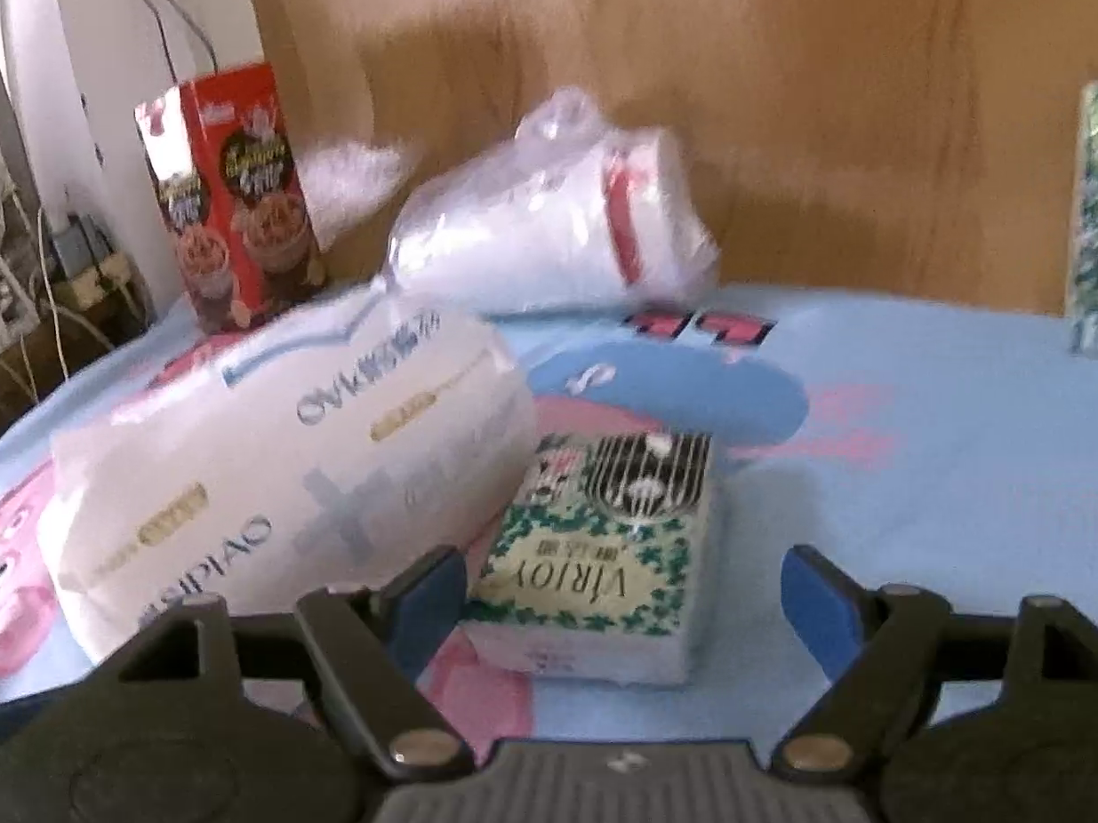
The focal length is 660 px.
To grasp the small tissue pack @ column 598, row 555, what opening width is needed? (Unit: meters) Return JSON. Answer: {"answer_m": 0.056}
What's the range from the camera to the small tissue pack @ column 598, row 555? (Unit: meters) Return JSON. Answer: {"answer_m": 0.156}
